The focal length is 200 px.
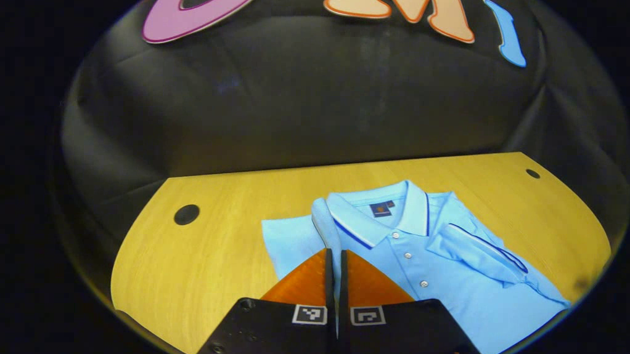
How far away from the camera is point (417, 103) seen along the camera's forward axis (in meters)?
0.311

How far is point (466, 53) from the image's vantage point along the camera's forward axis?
22.9 cm

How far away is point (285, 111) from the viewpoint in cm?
31.5

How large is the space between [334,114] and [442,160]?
0.287 metres

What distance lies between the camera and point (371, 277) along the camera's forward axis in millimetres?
97

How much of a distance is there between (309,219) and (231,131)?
8.88 inches

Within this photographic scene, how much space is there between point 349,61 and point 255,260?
0.349 m

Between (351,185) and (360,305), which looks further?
(351,185)

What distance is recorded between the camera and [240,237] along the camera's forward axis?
248mm

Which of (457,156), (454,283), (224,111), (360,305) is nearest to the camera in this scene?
(360,305)

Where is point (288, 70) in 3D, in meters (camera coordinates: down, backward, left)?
(-0.189, -0.268, 0.048)

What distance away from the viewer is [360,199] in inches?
11.71

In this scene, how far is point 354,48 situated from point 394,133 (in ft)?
0.657

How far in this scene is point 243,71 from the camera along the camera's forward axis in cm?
26.2

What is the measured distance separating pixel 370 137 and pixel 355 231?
0.211 meters

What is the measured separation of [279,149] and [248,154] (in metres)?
0.063

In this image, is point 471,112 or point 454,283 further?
point 471,112

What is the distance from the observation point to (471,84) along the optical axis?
0.901 ft

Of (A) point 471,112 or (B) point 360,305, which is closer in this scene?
(B) point 360,305

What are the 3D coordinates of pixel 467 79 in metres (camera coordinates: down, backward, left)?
(-0.233, -0.269, -0.307)

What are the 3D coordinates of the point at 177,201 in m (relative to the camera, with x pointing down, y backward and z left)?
(0.054, -0.325, 0.278)

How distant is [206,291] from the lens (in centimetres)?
16.4

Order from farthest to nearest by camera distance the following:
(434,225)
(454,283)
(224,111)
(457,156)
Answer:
(457,156) > (224,111) > (434,225) > (454,283)
